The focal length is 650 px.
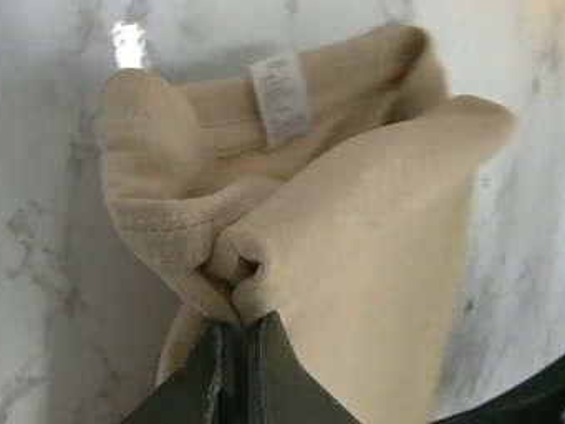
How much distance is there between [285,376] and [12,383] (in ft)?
0.41

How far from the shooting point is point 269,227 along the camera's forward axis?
14.2 centimetres

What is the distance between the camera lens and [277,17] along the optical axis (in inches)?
9.59

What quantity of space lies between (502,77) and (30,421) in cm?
32.3

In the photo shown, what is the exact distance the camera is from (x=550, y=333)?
23.06 inches

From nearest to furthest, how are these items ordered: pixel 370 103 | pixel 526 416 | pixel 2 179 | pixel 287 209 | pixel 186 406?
pixel 186 406, pixel 287 209, pixel 2 179, pixel 370 103, pixel 526 416

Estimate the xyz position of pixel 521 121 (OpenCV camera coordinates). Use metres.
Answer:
(0.154, -0.058, 0.431)

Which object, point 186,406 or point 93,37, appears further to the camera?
point 93,37

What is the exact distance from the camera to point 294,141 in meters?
0.23

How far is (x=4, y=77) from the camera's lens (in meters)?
0.17

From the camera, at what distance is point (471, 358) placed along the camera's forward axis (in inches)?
18.11

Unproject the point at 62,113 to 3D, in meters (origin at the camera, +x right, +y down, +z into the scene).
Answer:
(-0.064, -0.028, 0.186)

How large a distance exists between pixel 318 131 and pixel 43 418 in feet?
0.45

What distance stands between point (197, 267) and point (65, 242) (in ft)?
0.24

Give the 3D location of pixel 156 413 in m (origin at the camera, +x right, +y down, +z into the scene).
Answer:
(-0.017, 0.027, 0.085)

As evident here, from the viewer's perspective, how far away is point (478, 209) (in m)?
0.41

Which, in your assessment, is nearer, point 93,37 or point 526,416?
point 93,37

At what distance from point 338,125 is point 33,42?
116mm

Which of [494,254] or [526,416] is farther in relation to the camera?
[494,254]

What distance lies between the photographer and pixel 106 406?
0.726ft

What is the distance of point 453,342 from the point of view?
0.43 m

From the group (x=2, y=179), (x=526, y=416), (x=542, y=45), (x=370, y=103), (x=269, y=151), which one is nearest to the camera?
(x=2, y=179)

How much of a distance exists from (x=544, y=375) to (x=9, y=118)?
33.9 cm
